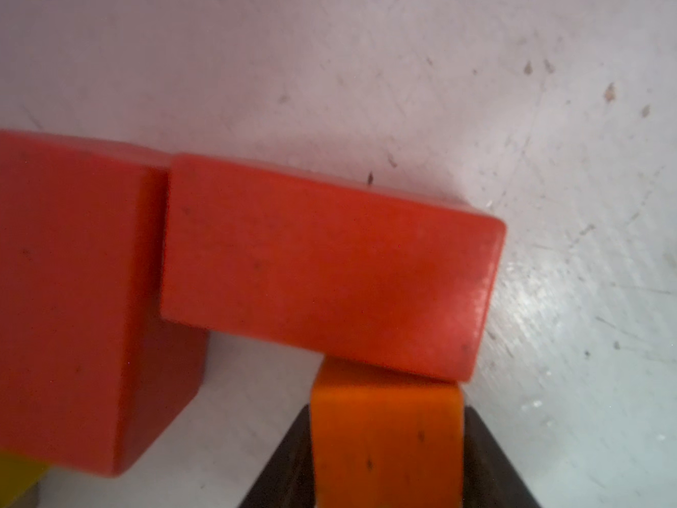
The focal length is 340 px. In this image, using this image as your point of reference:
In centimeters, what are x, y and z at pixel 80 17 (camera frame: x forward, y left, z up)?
(8.7, 6.0, 5.3)

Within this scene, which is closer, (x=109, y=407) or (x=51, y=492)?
(x=109, y=407)

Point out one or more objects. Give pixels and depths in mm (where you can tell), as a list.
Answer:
- small orange wooden brick (387, 460): 67 mm
- red wooden brick (329, 266)

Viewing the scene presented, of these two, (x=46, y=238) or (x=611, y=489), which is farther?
(x=611, y=489)

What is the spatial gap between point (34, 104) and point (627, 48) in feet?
0.466

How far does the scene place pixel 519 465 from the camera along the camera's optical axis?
9.4cm

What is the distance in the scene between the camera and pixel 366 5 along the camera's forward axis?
0.075m

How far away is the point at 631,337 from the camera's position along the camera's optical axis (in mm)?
80

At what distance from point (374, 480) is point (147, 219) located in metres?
0.062

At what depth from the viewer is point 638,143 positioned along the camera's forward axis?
2.75 inches

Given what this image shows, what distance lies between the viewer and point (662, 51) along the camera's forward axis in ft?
0.213

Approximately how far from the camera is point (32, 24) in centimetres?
9.0

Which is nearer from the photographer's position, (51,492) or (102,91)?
(102,91)

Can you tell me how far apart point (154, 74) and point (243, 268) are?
0.183ft

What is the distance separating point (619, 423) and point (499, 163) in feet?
0.243

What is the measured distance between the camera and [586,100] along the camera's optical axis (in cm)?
7.0

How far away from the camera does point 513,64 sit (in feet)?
0.234

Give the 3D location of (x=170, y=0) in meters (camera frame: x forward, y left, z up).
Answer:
(0.082, 0.038, 0.055)
